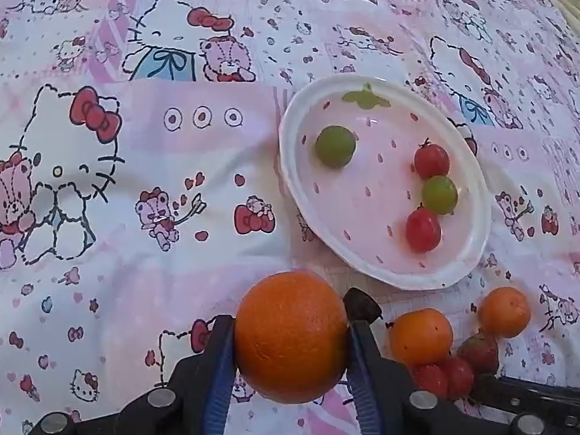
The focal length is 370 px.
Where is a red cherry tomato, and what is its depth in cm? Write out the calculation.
Position in the image: (422, 229)
Opposite edges: (418, 209), (427, 251)
Size in the image = sqrt((427 - 418)^2 + (251 - 209)^2) = 43 px
True size: about 3.4 cm
Distance = focal length * true size / size in the image = 370 * 3.4 / 43 = 29.3 cm
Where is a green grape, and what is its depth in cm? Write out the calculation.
Position in the image: (336, 143)
Opposite edges: (325, 165), (344, 127)
Size in the image = sqrt((344 - 325)^2 + (165 - 127)^2) = 42 px
True size: about 3.3 cm
Distance = focal length * true size / size in the image = 370 * 3.3 / 42 = 29.1 cm
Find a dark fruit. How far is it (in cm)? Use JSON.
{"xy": [478, 350], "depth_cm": 23.8}
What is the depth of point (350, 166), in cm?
29.5
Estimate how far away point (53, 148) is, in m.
0.203
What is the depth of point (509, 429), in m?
0.064
